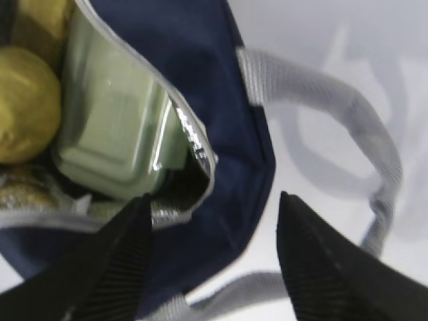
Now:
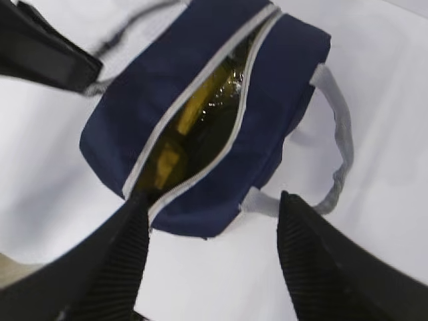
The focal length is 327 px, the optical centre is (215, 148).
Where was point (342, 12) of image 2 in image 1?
out of view
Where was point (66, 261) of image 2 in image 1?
on the gripper
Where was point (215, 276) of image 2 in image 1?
out of view
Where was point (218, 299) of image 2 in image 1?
out of view
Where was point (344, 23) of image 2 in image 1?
out of view
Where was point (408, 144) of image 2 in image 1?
out of view
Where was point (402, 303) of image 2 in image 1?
on the gripper
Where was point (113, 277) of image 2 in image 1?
on the gripper
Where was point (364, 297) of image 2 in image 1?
on the gripper
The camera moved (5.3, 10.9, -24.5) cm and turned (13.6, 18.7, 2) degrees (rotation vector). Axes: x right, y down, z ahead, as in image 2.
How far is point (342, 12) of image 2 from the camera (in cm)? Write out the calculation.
Same point in image 1: out of view, so can't triangulate
Depth by eye ≈ 52.1 cm
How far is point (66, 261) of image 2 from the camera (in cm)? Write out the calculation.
Same point in image 1: it moves with the camera, so can't triangulate
Depth by eye ≈ 7.7 cm
